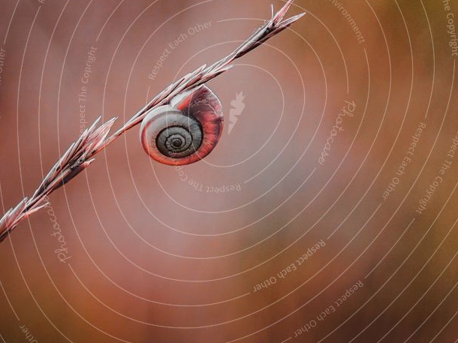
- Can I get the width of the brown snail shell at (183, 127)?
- It measures about 1.4 cm.
